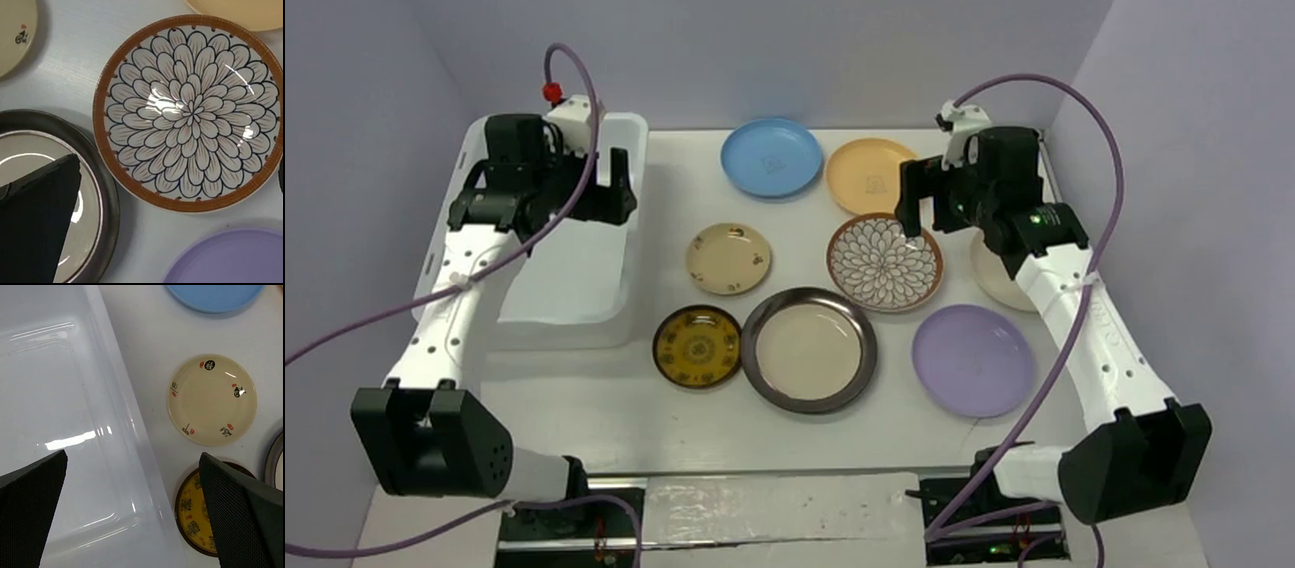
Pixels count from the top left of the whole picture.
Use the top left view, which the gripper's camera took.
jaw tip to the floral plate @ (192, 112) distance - 24cm
